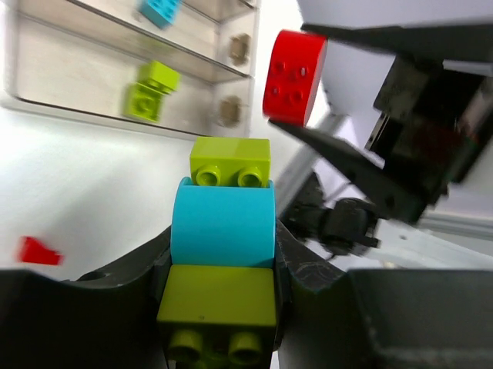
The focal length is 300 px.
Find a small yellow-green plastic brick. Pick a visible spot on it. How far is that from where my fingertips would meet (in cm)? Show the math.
Where the fingertips would meet: at (229, 221), depth ≈ 14.9 cm
Small yellow-green plastic brick: at (226, 161), depth ≈ 11.6 cm
Ahead = object depth - fingertip depth = 11.6 - 14.9 = -3.3 cm
Right of the fingertips ≈ 0.0 cm
Down from the fingertips ≈ -2.7 cm
Straight-line distance = √(ahead² + right² + down²) = √((-3.3)² + 0.0² + (-2.7)²) = 4.3 cm
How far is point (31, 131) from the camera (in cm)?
25.4
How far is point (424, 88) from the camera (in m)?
0.194
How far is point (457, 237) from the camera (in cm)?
73.0
